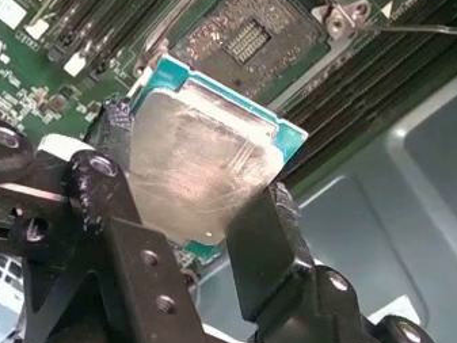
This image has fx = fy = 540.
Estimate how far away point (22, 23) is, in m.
0.26
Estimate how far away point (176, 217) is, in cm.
15.6
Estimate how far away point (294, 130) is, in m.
0.14
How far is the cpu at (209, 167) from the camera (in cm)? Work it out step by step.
Actual size ≈ 4.0 cm
Edge pixels: (132, 121), (255, 195)
Size in pixels = √((255 − 132)² + (195 − 121)²) = 144 px
Distance from the camera = focal length × actual size / size in pixels = 540 × 4.0 / 144 = 15.0 cm
